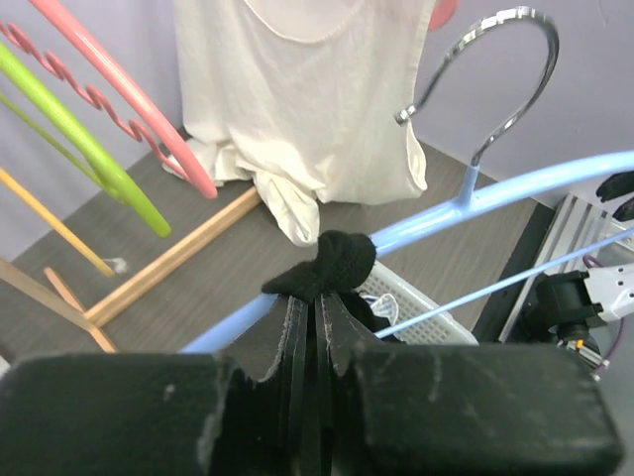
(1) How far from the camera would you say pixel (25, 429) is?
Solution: approx. 1.2in
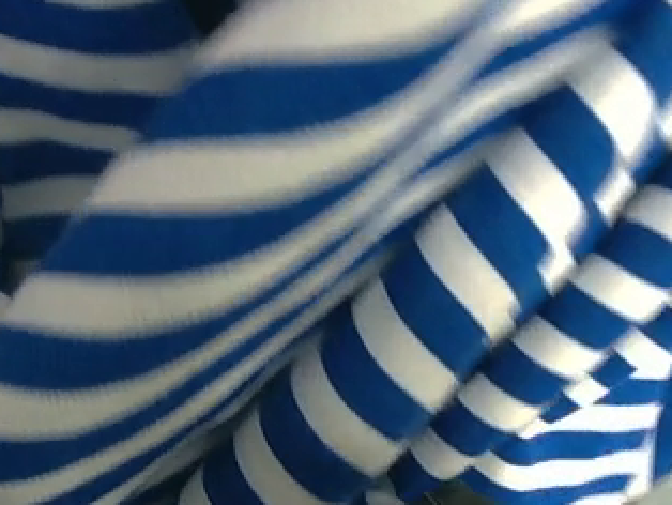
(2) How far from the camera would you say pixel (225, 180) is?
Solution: approx. 2.6in
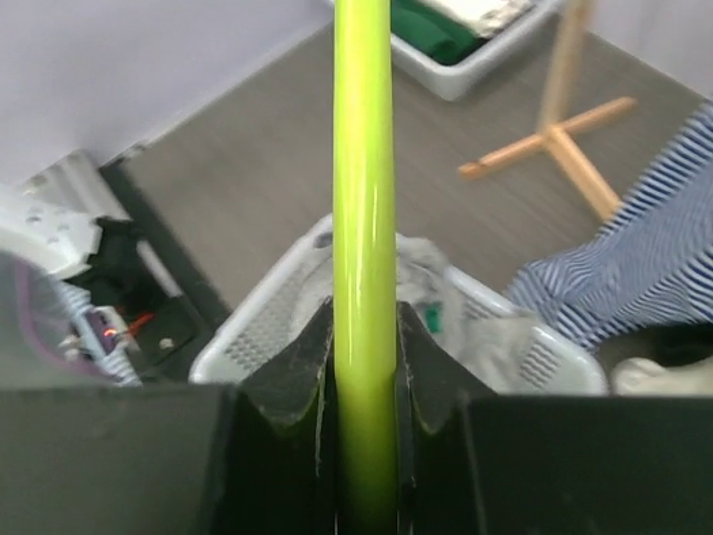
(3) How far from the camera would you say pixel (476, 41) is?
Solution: approx. 30.2in
